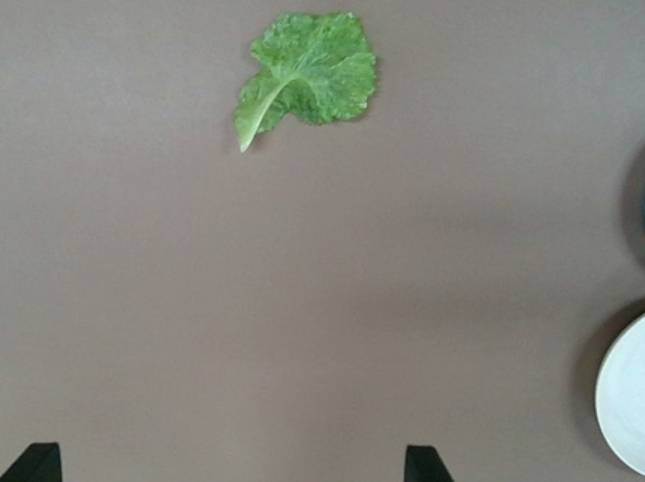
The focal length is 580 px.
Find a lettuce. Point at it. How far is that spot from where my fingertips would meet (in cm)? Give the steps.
Where the fingertips would meet: pixel (232, 478), depth ~ 16.4 cm
Lettuce: pixel (319, 78), depth ~ 59.7 cm
Forward = object depth - fingertip depth = 59.7 - 16.4 = 43.3 cm
Right of the fingertips ~ 6.2 cm
Down from the fingertips ~ -24.7 cm
Distance = sqrt(forward**2 + right**2 + down**2) = sqrt(43.3**2 + 6.2**2 + (-24.7)**2) = 50.2 cm
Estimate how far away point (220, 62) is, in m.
0.61
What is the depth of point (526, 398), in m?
0.67
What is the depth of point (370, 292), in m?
0.65
